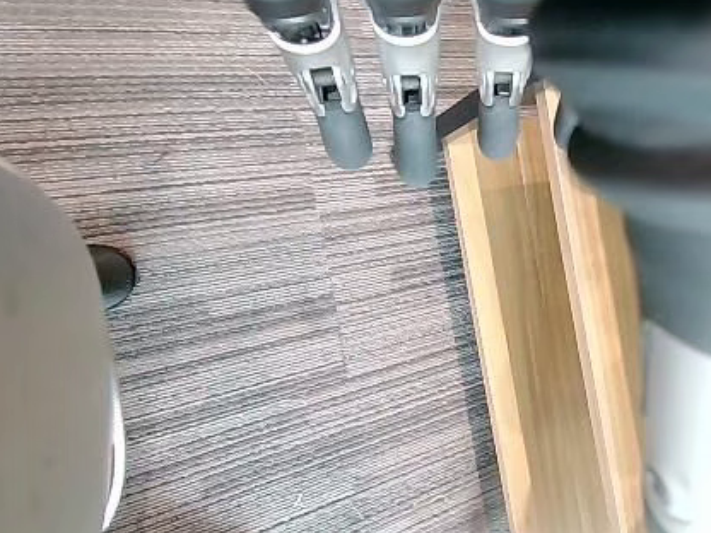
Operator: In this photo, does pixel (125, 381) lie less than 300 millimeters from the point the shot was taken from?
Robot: no
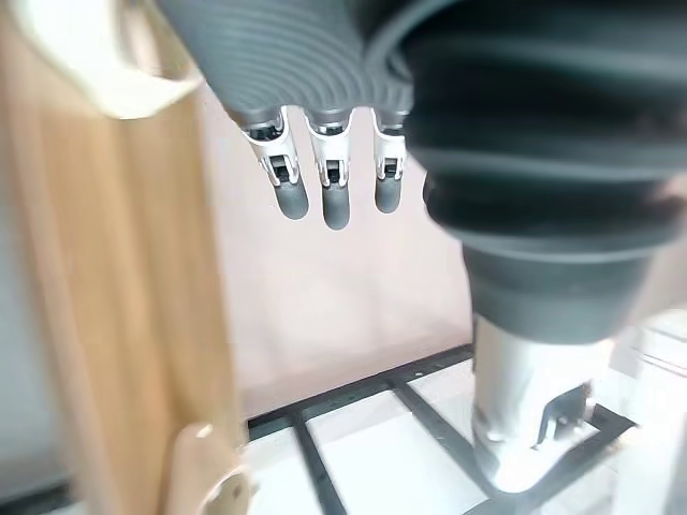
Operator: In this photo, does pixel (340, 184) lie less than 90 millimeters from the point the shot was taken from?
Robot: no
